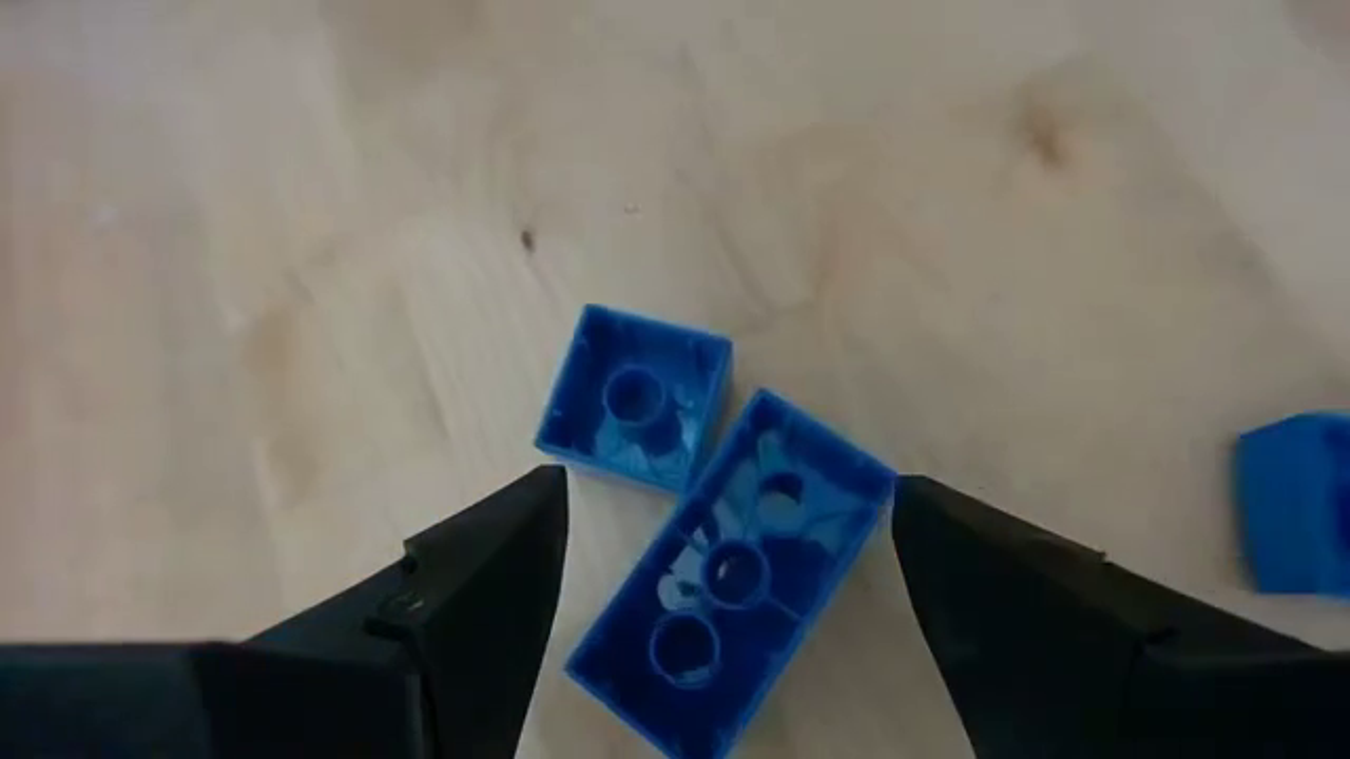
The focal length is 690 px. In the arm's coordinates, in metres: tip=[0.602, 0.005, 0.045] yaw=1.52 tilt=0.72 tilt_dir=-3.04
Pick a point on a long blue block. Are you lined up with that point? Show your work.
Long blue block: at (726, 580)
Spot straight below the gripper: (749, 523)
Error right in the image ≈ -0.006 m
Error up in the image ≈ -0.009 m
Image right, in the arm's axes = (cos(yaw), sin(yaw)) = (cos(1.52), sin(1.52)) = (0.051, 0.999)
Image up, in the arm's axes = (-sin(yaw), cos(yaw)) = (-0.999, 0.051)
Move = error right × image right + error up × image up = -0.006 × (0.051, 0.999) + (-0.009) × (-0.999, 0.051) = (0.009, -0.006) m
Target = tip + move = (0.602, 0.005) + (0.009, -0.006) = (0.611, -0.001) m
Distance to move = √(0.009² + (-0.006)²) = 0.011 m
Lined up (within 0.02 m)? 0.011 < 0.02, so yes
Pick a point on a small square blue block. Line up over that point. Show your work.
Small square blue block: at (631, 395)
Spot straight below the gripper: (749, 523)
Error right in the image ≈ -0.023 m
Error up in the image ≈ 0.026 m
Image right, in the arm's axes = (cos(yaw), sin(yaw)) = (cos(1.52), sin(1.52)) = (0.051, 0.999)
Image up, in the arm's axes = (-sin(yaw), cos(yaw)) = (-0.999, 0.051)
Move = error right × image right + error up × image up = -0.023 × (0.051, 0.999) + 0.026 × (-0.999, 0.051) = (-0.027, -0.022) m
Target = tip + move = (0.602, 0.005) + (-0.027, -0.022) = (0.575, -0.017) m
Distance to move = √((-0.027)² + (-0.022)²) = 0.035 m
Lined up to begin with (within 0.02 m)? 0.035 ≥ 0.02, so no
